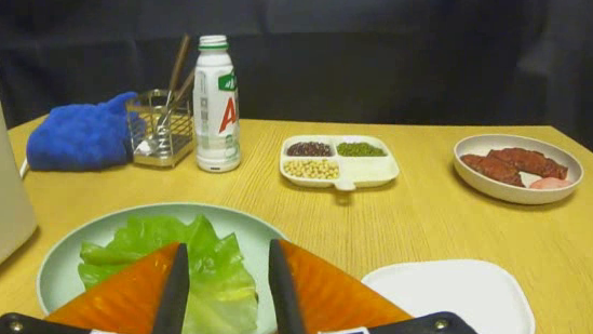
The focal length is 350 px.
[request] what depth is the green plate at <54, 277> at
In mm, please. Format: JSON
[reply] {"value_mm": 220}
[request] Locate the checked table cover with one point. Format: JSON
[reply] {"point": null}
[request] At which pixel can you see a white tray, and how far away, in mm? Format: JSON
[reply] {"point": [460, 298], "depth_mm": 256}
